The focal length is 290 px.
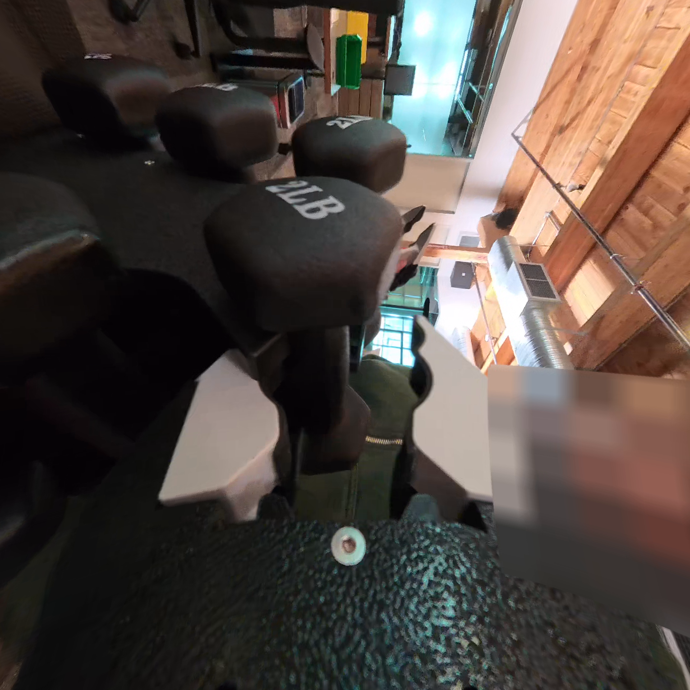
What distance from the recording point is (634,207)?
2894mm

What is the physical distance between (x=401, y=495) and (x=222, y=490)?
0.901 feet

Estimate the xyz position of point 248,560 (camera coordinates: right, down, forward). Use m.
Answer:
(-0.016, 0.036, 0.048)

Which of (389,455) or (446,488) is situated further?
(389,455)

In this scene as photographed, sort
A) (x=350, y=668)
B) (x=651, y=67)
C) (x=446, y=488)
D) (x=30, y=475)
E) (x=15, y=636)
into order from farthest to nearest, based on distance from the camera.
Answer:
(x=651, y=67), (x=15, y=636), (x=30, y=475), (x=446, y=488), (x=350, y=668)

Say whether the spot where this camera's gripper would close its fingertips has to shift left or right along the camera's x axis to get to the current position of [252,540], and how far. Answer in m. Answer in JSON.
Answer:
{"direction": "left", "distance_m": 0.016}

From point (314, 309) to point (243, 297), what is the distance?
2.0 centimetres

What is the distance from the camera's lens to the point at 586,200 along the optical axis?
3.037 m

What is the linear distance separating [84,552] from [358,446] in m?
0.120

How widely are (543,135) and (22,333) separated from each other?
21.190ft

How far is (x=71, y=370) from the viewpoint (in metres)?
0.090

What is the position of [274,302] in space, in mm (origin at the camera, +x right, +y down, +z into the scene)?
(-17, -10, 69)

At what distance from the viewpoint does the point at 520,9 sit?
3.759 m

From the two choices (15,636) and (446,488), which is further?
(15,636)

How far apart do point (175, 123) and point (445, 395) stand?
0.191 meters

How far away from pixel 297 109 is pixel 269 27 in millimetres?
718

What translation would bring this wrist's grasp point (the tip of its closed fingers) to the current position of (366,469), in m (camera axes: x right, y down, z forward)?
(0.023, 0.150, 0.162)

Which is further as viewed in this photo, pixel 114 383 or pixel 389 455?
pixel 389 455

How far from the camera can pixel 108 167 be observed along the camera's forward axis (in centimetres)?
17.6

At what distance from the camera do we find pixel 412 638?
1.58 inches

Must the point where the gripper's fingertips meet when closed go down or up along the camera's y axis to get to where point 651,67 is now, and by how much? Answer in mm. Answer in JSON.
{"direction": "up", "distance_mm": 2758}

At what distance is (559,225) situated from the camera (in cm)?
404.7

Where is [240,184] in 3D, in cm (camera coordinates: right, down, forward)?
(-5.8, -9.0, 16.2)

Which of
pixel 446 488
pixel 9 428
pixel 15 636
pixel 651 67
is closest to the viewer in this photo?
pixel 446 488

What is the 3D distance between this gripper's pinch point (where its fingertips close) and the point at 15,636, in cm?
38.0

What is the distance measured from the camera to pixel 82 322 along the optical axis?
7.7cm

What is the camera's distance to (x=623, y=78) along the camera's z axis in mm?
3180
